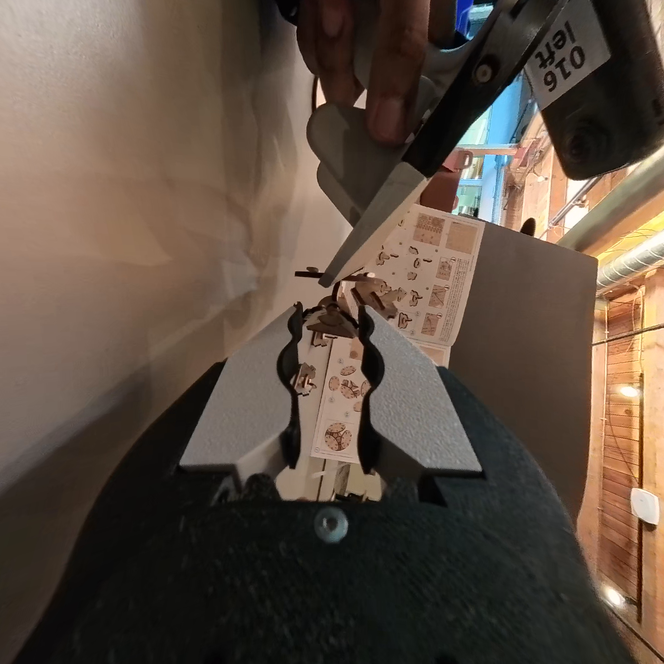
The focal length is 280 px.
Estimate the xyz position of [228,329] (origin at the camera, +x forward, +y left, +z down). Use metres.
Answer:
(0.148, 0.055, -0.001)

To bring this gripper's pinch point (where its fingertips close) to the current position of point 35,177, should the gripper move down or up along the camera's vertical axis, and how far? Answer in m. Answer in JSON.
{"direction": "up", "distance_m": 0.022}

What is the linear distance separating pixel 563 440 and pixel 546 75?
49.9 cm

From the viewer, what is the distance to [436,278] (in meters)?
0.381

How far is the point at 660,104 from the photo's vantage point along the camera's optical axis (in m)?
0.126

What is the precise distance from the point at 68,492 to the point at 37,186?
86mm

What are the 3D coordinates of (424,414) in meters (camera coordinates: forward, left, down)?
(0.076, -0.025, 0.022)

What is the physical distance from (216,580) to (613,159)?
230 millimetres

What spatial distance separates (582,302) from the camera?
0.478 m

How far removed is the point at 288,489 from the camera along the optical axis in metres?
0.298

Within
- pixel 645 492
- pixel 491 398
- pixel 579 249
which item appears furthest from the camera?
pixel 579 249

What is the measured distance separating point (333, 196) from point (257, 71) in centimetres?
7.1

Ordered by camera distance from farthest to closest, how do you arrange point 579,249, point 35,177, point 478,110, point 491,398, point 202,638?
point 579,249
point 491,398
point 478,110
point 35,177
point 202,638

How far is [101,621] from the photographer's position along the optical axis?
40 millimetres

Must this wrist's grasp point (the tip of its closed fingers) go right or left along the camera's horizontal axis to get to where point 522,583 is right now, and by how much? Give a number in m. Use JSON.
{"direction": "right", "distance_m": 0.029}

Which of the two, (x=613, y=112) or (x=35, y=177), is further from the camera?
(x=613, y=112)

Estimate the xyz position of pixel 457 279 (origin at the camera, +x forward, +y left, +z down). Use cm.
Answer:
(38.2, -17.1, -7.2)

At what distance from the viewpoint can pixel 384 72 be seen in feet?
0.360

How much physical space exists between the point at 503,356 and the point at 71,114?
1.670 ft

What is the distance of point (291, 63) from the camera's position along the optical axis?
0.542 feet

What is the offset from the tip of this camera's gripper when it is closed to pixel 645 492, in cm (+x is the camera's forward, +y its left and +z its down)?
(228.2, -274.0, 142.2)

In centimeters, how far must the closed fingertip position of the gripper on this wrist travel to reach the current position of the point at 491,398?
38.9

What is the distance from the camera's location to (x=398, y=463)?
2.67 inches

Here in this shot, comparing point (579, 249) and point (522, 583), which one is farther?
point (579, 249)

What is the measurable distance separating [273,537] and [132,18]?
13.8 cm

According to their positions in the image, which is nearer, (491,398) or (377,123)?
(377,123)

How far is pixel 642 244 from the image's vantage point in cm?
241.9
